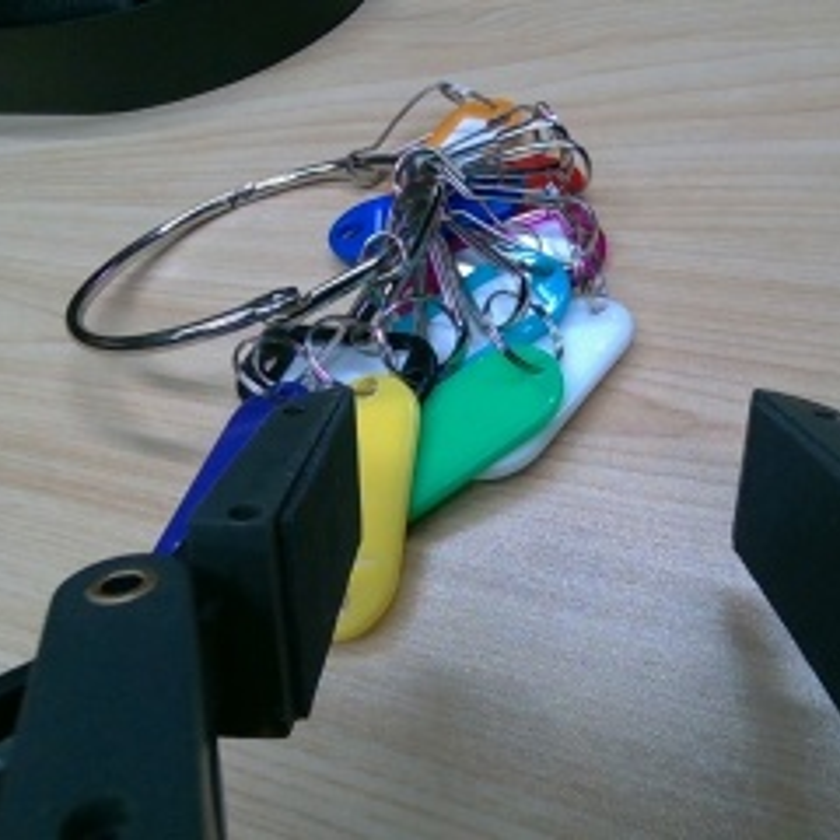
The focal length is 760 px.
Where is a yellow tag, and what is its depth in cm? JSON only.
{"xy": [383, 397], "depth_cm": 13.4}
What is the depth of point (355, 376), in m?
0.14
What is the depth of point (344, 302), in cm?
15.8
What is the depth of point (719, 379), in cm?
14.1
